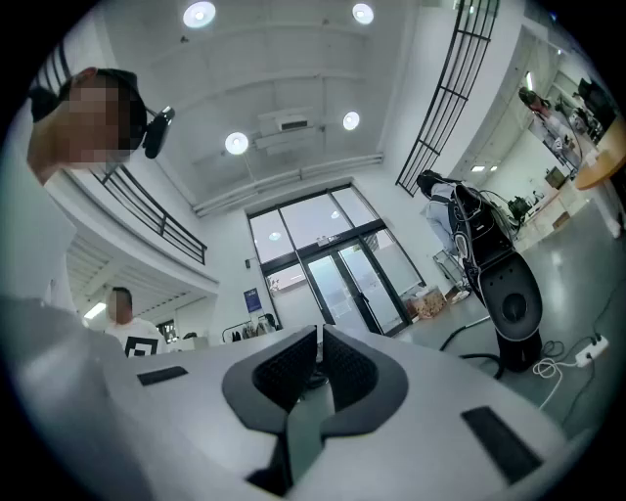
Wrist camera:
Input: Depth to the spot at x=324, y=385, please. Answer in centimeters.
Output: Relative to the camera, the spot at x=324, y=385 sits at a depth of 206 cm.
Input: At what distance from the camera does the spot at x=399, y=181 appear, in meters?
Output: The z-distance from the camera to the spot at x=399, y=181 is 4.47 m.
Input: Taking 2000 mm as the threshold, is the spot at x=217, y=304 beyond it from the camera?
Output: yes
